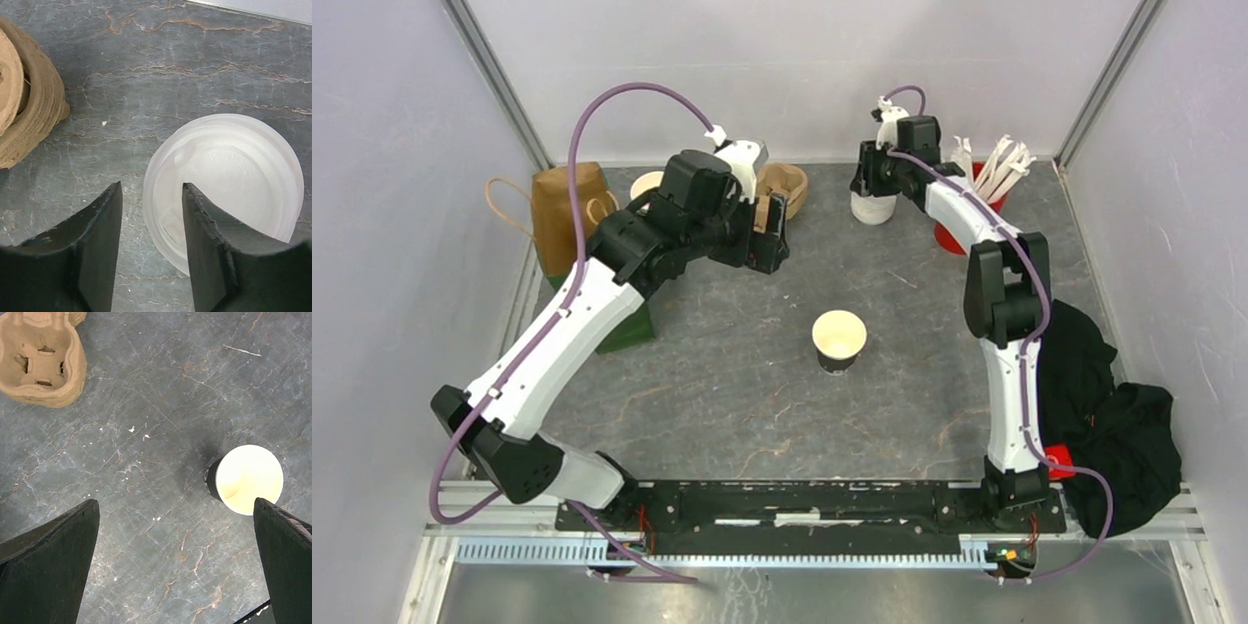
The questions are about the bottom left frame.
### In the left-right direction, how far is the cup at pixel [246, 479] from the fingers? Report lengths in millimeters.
right 89

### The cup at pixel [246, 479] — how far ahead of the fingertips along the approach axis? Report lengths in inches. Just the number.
5.4

